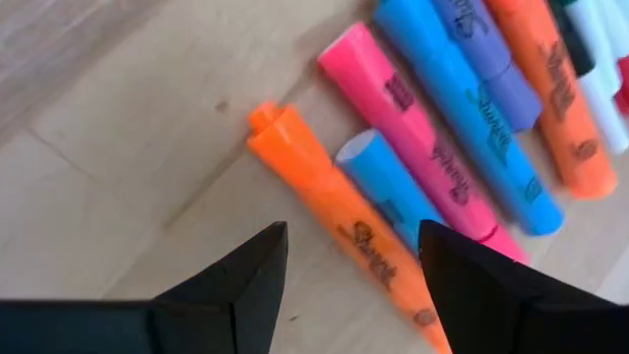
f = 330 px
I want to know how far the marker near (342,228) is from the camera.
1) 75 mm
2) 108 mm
2
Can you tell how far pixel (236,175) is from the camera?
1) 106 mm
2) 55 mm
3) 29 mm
1
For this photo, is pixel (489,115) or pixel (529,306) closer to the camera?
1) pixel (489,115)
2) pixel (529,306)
2
